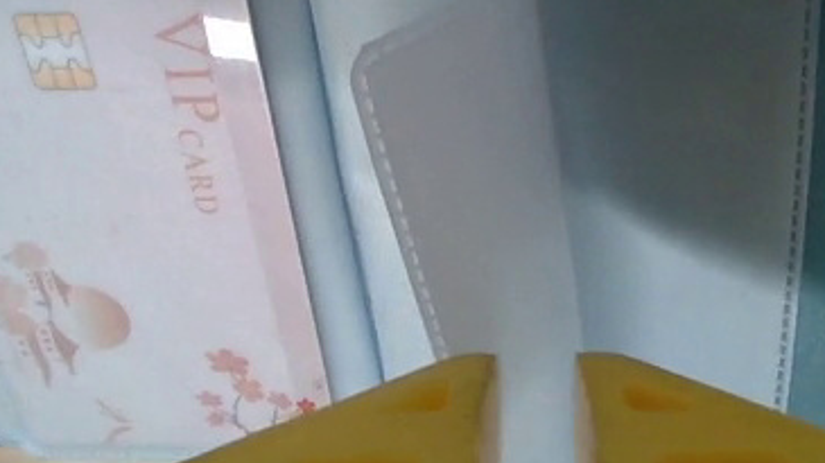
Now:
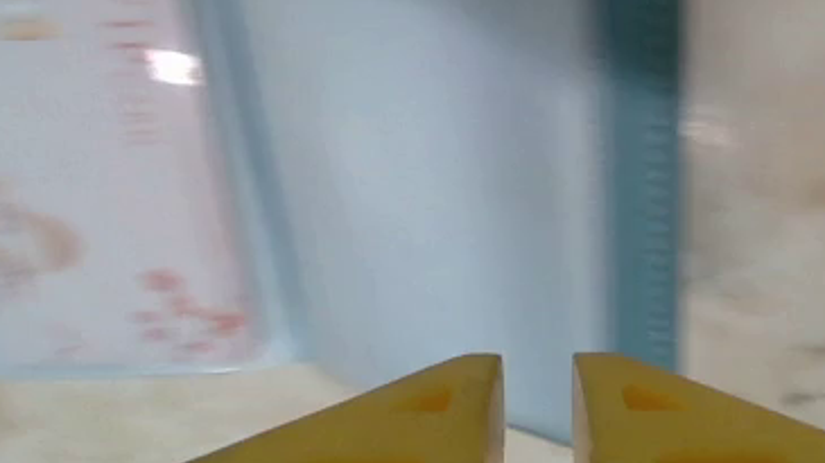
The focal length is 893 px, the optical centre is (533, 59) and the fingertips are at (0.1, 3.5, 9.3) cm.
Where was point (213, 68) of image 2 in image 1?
[289, 127]
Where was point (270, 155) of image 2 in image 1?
[357, 228]
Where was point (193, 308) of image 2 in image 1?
[264, 392]
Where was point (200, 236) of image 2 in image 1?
[273, 314]
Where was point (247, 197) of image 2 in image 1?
[329, 274]
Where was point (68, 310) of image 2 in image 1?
[121, 390]
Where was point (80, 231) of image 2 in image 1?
[133, 307]
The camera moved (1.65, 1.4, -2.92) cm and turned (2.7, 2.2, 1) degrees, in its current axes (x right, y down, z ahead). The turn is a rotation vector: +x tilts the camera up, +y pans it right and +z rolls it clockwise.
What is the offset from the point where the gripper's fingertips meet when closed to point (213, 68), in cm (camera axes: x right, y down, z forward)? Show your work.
In image 1: (289, 127)
Lens distortion: small
Without the rotation = (289, 127) rotated by (-2.7, -2.2, -1) degrees = (252, 175)
Shift in y = 175 - 68 = 107 px
Pixels from centre = 175 - 59 = 116 px
Depth = (focal length · move down - pixels from centre · move ahead) / shift = (893 · 1.4 - 116 · (-2.92)) / 107 = (1250.2 - (-338.72)) / 107 = 1588.92 / 107 = 14.8 cm
Right of the camera = (x - centre x) · depth / focal length = (213 - 533) · 14.8 / 893 = -5.3 cm
Down from the camera = (y - centre y) · depth / focal length = (68 - 59) · 14.8 / 893 = 0.1 cm
Offset = (right, down, depth) - fingertips = (-5.3, 0.1, 14.8) - (0.1, 3.5, 9.3) = (-5.4, -3.4, 5.5) cm
Between the fingers? no
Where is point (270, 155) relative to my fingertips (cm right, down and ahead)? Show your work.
In image 1: (357, 228)
Lens distortion: small
Without the rotation = (357, 228) rotated by (-2.7, -2.2, -1) degrees = (322, 277)
Shift in y = 277 - 155 = 122 px
Pixels from centre = 277 - 59 = 218 px
Depth = (focal length · move down - pixels from centre · move ahead) / shift = (893 · 1.4 - 218 · (-2.92)) / 122 = (1250.2 - (-636.56)) / 122 = 1886.76 / 122 = 15.5 cm
Right of the camera = (x - centre x) · depth / focal length = (270 - 533) · 15.5 / 893 = -4.6 cm
Down from the camera = (y - centre y) · depth / focal length = (155 - 59) · 15.5 / 893 = 1.7 cm
Offset = (right, down, depth) - fingertips = (-4.6, 1.7, 15.5) - (0.1, 3.5, 9.3) = (-4.7, -1.8, 6.2) cm
Between the fingers? no
